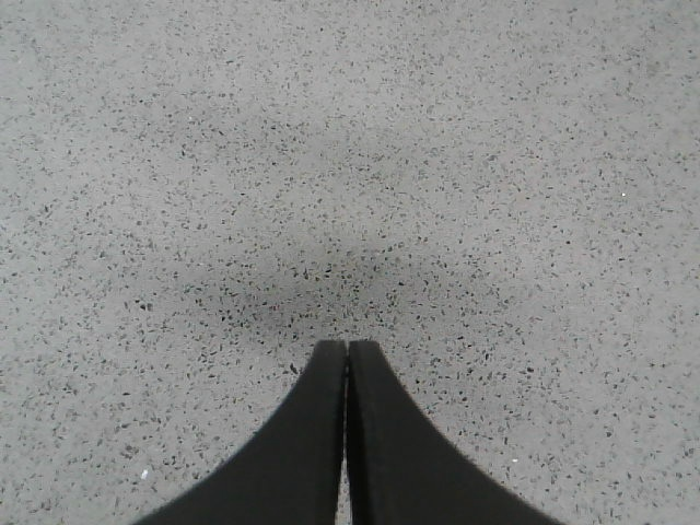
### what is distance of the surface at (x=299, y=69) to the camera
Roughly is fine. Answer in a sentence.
It's 0.34 m away.

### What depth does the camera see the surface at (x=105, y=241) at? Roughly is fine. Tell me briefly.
Depth: 0.30 m.

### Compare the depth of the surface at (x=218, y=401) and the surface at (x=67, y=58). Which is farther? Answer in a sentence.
The surface at (x=67, y=58) lies farther out.

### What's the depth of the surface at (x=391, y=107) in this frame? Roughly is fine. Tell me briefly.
Roughly 0.33 m from the viewpoint.

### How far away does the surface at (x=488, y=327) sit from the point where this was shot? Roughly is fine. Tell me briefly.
Roughly 0.28 m.

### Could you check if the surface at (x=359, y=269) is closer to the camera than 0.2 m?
no

